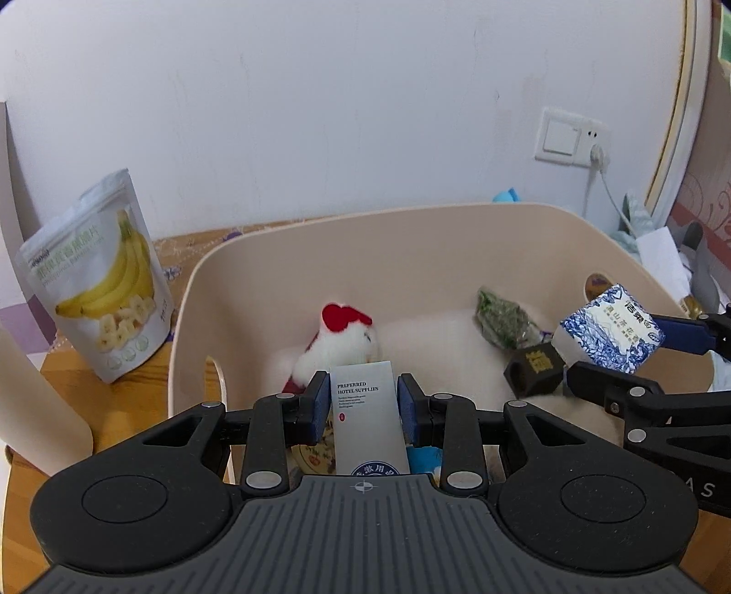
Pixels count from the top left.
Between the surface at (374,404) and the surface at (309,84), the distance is 36 cm.
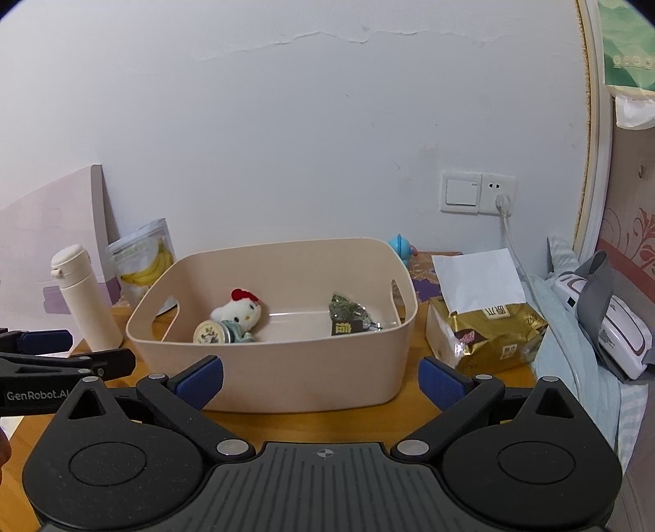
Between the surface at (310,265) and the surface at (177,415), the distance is 36 cm.
